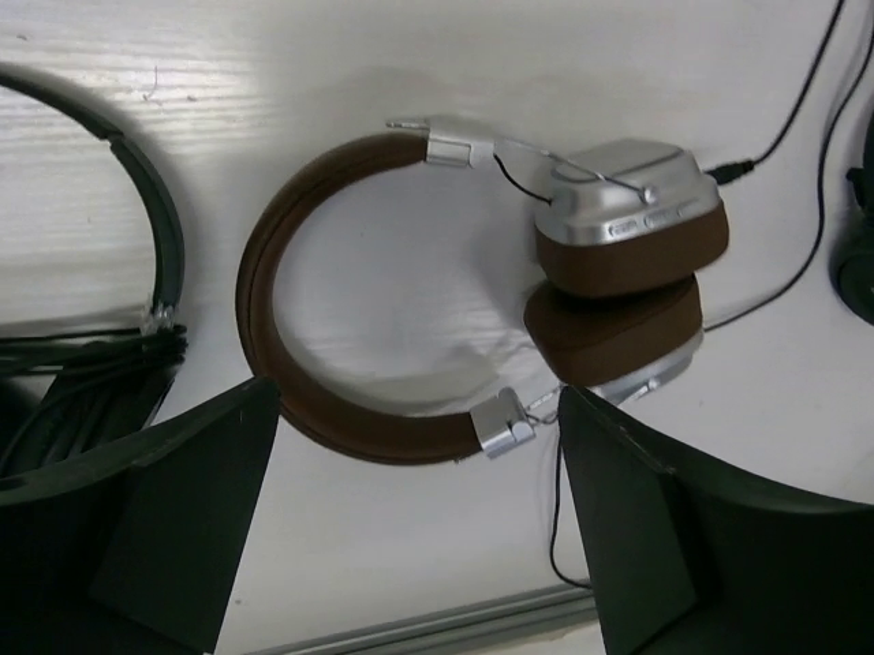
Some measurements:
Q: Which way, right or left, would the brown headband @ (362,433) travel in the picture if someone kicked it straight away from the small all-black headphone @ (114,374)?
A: right
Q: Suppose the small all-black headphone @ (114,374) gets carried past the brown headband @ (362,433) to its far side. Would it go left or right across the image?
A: right
